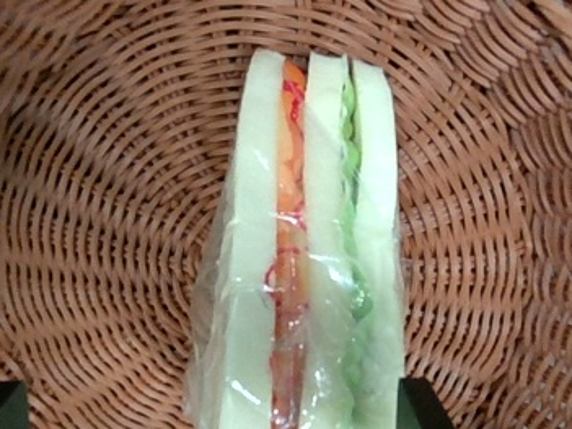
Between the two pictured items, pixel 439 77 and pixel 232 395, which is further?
pixel 439 77

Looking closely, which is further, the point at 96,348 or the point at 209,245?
the point at 96,348

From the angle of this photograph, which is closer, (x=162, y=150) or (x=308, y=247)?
(x=308, y=247)

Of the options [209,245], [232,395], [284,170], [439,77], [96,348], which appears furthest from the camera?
[96,348]

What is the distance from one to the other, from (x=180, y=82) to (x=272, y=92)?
1.92 inches

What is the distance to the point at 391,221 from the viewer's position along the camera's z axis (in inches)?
7.27

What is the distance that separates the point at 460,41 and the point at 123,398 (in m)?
0.196

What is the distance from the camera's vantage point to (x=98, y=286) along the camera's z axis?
0.846 feet

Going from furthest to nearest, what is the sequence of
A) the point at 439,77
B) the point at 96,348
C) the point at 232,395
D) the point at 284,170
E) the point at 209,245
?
the point at 96,348 > the point at 439,77 > the point at 209,245 > the point at 284,170 > the point at 232,395

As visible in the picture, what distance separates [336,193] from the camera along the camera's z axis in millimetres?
184

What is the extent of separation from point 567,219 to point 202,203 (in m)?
0.136

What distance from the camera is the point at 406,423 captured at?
143 mm

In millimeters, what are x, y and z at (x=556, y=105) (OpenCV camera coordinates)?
(90, -36, 207)

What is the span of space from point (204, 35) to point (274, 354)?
123mm

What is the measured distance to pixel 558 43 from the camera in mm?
189

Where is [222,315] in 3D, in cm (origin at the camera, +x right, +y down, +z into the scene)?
(-1.6, 2.6, 16.6)

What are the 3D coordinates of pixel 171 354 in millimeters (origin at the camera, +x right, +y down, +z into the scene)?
(-47, 58, 265)

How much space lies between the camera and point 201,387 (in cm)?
18.1

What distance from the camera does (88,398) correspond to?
0.270m

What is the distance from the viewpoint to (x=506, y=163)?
0.236 meters

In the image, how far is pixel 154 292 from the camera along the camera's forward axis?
0.258m

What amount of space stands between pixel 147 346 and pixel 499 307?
5.64 inches

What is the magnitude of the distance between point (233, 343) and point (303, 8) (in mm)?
124
